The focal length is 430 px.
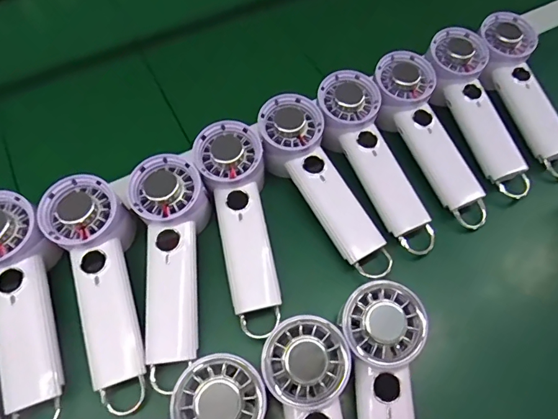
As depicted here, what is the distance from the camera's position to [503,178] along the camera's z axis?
1.403 ft

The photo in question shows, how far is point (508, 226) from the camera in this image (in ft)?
1.42

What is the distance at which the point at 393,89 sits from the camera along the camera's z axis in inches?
17.13

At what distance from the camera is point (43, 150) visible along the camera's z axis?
73.7 cm

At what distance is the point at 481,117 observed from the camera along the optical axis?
441mm

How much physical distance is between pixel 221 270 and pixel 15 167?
0.54 meters

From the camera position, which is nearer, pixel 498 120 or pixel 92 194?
pixel 92 194

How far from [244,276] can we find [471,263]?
22.8 centimetres

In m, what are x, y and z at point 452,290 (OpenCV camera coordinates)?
(0.170, 0.079, 0.407)

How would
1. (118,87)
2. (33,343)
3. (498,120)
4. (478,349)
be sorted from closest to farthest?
(33,343)
(478,349)
(498,120)
(118,87)

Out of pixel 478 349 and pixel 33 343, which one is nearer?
pixel 33 343

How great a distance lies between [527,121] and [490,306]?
0.660ft

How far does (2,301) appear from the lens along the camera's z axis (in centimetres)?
35.8

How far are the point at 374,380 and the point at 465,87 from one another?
326 millimetres

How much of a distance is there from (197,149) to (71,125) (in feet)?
1.40

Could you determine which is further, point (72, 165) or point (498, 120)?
point (72, 165)

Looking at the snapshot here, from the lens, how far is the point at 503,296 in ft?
1.36

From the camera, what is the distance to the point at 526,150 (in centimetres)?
43.2

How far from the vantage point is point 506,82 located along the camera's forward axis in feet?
1.52

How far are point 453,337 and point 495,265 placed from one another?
8.9 centimetres

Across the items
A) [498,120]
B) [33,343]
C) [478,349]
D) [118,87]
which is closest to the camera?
[33,343]

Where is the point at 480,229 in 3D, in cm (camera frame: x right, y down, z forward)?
(20.6, 2.0, 42.2)

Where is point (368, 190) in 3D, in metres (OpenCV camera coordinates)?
(0.089, -0.019, 0.416)
